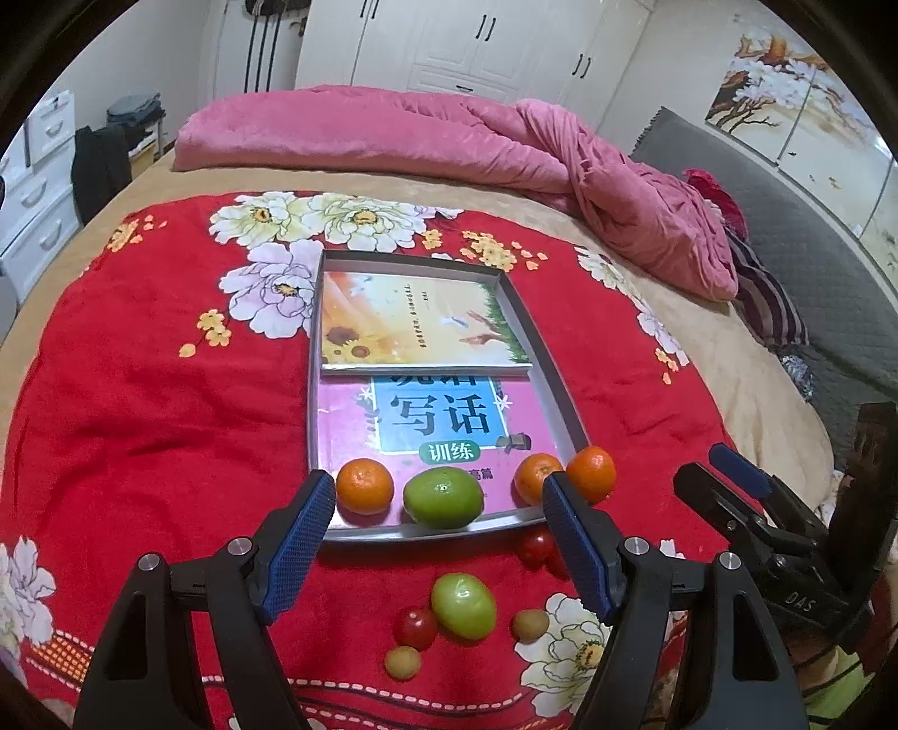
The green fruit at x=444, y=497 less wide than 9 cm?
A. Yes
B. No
A.
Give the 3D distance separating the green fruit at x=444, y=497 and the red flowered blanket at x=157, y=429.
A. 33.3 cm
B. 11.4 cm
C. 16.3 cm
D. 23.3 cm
D.
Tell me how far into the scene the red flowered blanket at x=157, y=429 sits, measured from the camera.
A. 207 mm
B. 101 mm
A.
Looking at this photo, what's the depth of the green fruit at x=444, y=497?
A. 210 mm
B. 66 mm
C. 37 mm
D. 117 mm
A.
